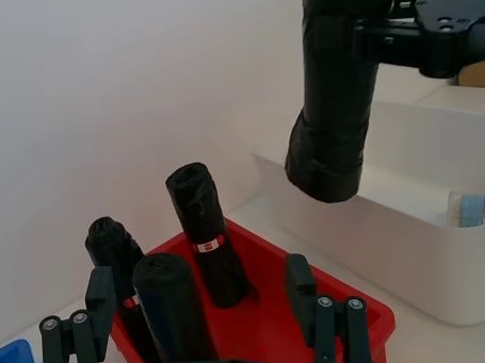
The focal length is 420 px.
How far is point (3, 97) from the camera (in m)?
0.46
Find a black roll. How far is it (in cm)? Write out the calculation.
Location: (172, 306)
Edges: (145, 317), (199, 301)
Size in pixels = sqrt((199 - 145)**2 + (317 - 301)**2) = 56 px
Real size ~ 3.8 cm
Depth = focal length * real size / size in pixels = 420 * 3.8 / 56 = 28.5 cm
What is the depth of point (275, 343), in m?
0.40
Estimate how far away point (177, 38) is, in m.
0.54
